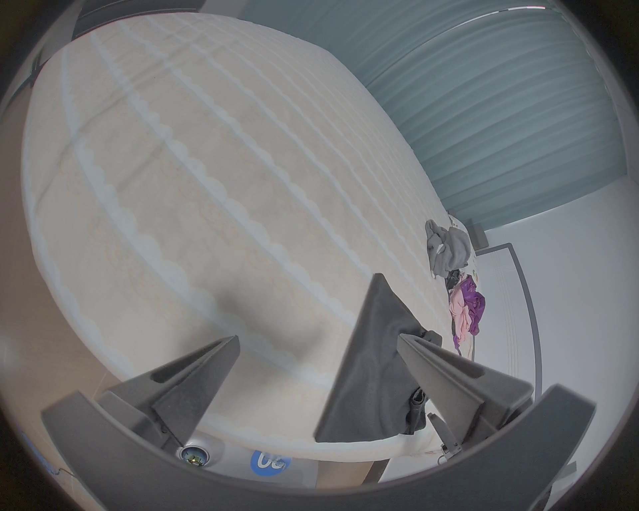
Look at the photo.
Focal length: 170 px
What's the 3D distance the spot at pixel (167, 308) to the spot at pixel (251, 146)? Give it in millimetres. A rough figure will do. 182 mm
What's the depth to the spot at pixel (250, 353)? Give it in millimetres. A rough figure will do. 122 mm
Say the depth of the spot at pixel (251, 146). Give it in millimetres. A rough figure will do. 172 mm
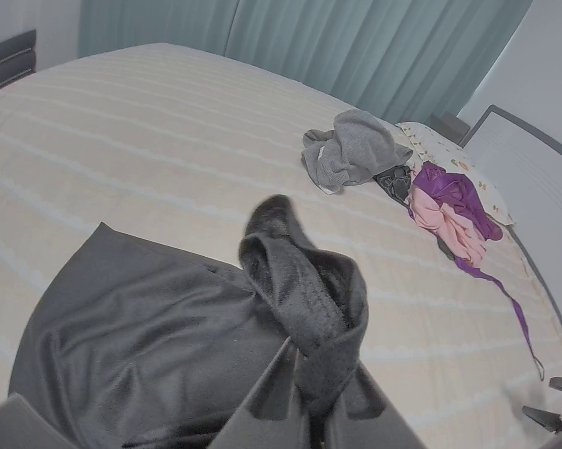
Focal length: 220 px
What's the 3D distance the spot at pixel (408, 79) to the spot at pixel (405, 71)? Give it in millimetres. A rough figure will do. 70 mm
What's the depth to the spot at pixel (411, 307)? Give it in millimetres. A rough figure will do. 248 mm
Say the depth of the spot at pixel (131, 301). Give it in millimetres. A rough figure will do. 163 mm
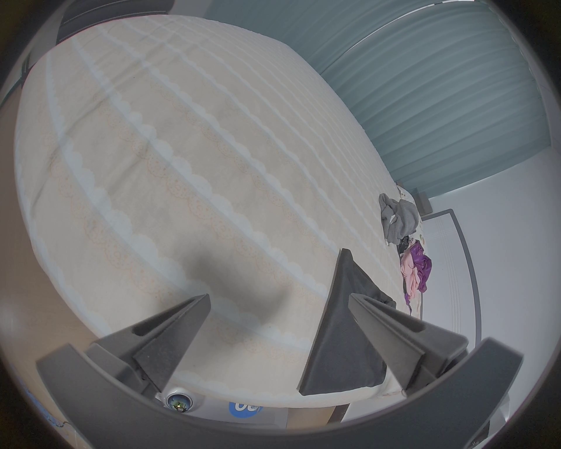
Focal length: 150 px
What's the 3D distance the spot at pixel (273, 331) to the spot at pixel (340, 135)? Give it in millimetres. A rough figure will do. 565 mm
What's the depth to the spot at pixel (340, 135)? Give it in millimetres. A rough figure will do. 455 mm
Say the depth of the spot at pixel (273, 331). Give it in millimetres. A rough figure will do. 140 mm
